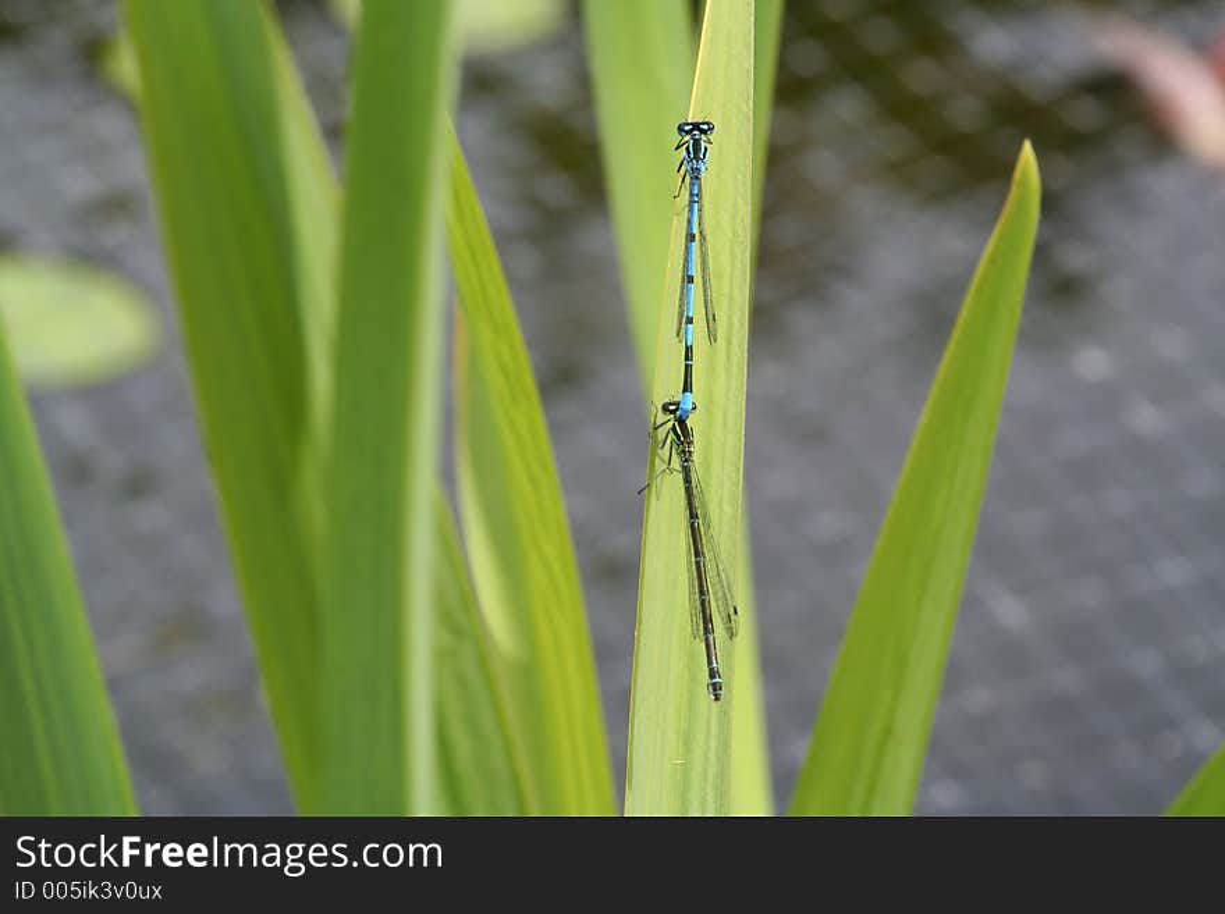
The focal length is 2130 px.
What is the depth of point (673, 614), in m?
0.219
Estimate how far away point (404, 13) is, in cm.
19.5
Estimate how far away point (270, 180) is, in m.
0.247
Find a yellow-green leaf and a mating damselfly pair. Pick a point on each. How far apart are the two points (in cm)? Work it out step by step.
Yellow-green leaf: pixel (519, 532), depth ~ 25.7 cm
Mating damselfly pair: pixel (681, 413), depth ~ 24.0 cm
Difference across the image ~ 2.4 cm
Depth difference = 25.7 - 24.0 = 1.7 cm
Straight-line distance = sqrt(difference across the image**2 + depth difference**2) = sqrt(2.4**2 + 1.7**2) = 2.9 cm
